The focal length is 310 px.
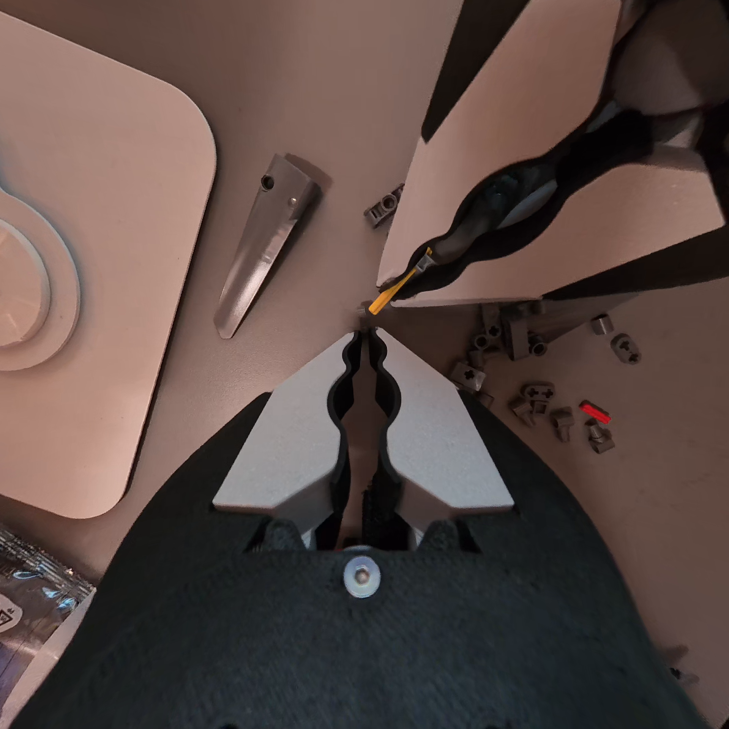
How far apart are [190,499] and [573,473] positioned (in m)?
0.181

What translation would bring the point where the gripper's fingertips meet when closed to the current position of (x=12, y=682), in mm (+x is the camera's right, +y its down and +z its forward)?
(-185, 182, 9)

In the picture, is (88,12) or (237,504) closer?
(237,504)

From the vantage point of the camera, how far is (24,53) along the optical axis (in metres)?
0.133

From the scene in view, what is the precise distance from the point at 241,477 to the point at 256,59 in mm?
174

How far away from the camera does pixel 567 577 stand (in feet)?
0.172

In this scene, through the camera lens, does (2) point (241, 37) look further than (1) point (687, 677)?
No

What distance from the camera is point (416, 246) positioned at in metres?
0.107

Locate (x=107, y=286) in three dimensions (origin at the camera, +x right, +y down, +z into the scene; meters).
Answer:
(-0.126, -0.038, 0.150)

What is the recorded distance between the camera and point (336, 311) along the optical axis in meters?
0.153

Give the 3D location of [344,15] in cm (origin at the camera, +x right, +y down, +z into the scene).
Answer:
(-0.9, -15.0, 13.2)

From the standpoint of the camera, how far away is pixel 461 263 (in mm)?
110

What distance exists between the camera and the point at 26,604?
16.3 centimetres

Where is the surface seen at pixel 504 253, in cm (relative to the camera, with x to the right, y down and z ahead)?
(4.4, -3.5, 9.6)

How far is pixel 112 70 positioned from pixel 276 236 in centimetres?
10.0

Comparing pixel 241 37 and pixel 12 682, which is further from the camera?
pixel 12 682

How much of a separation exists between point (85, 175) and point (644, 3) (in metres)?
0.203

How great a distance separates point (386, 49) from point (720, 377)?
8.78 inches

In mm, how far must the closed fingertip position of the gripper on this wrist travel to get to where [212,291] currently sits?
79

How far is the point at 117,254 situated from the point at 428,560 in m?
0.183

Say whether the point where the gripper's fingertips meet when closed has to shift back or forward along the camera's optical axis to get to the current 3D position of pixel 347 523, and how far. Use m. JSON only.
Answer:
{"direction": "forward", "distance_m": 0.021}

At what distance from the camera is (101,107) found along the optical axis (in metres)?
0.137

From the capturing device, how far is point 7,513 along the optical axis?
176 millimetres

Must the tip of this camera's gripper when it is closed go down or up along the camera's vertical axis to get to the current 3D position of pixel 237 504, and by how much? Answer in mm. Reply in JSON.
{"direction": "down", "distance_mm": 45}

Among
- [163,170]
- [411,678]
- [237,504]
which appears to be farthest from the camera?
[163,170]

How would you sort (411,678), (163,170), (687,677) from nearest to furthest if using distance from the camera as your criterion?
(411,678) < (163,170) < (687,677)

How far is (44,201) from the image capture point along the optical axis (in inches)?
5.66
